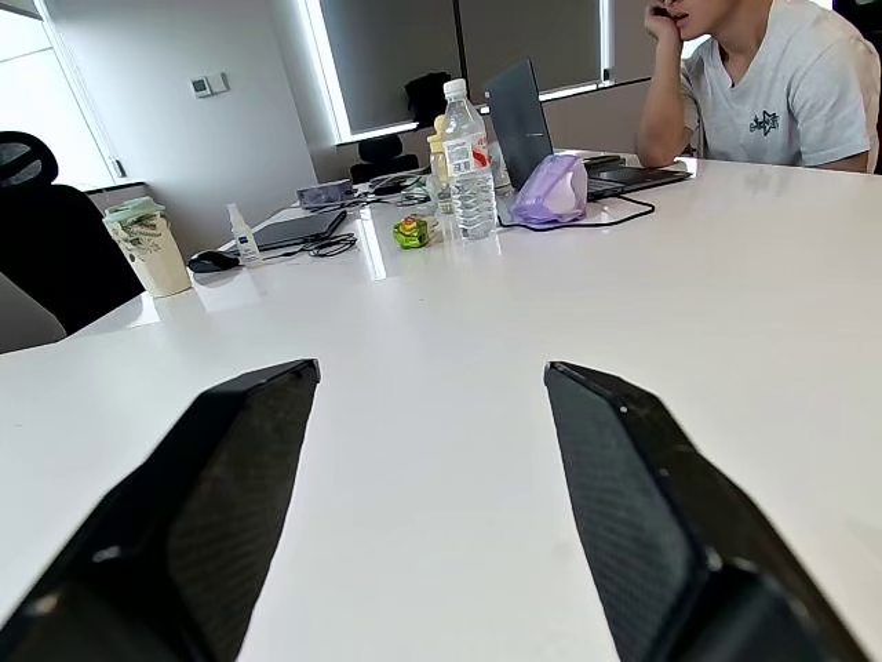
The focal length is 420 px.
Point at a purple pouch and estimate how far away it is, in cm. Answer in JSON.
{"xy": [551, 189], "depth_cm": 62.4}
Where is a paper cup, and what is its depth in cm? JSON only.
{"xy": [146, 246], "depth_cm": 67.1}
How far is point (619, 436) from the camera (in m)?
0.07
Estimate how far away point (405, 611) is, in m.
0.17
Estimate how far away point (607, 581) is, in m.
0.07
